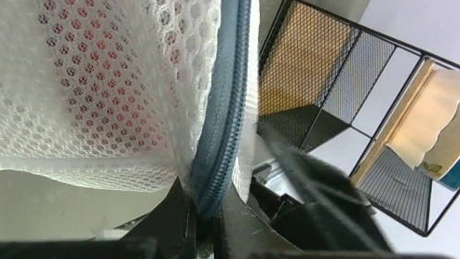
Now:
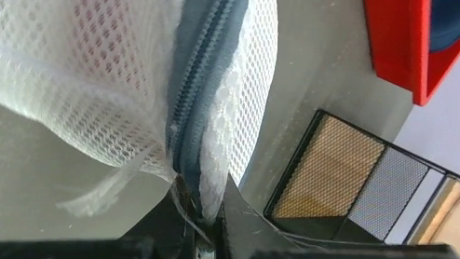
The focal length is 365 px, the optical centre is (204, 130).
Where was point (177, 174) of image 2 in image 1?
moved
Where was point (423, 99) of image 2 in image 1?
out of view
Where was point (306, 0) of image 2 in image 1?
out of view
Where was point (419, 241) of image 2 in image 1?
[392, 127]
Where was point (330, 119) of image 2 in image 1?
[298, 6]
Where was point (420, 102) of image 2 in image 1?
out of view
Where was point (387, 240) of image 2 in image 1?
[354, 123]
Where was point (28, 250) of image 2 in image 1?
on the gripper
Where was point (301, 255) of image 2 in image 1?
on the gripper
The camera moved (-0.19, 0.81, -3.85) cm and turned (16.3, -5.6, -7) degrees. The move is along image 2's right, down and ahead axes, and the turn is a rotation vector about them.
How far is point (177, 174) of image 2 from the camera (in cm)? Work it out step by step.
In image 1: it moved, so can't triangulate
Estimated depth ≈ 10.4 cm
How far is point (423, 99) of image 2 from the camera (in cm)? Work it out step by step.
In image 1: out of view, so can't triangulate
Estimated depth ≈ 47.4 cm
